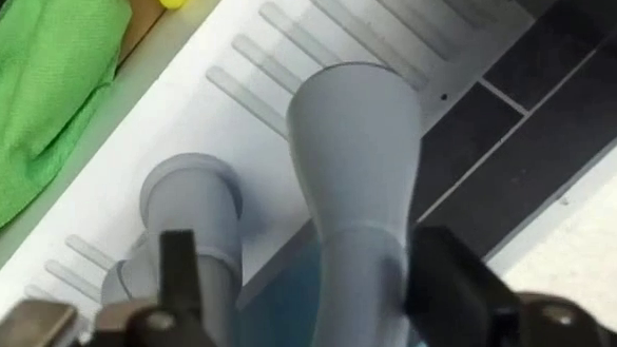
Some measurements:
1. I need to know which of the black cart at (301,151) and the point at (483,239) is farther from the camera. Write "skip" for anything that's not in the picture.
skip
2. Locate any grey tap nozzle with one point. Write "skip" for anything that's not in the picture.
(357,235)
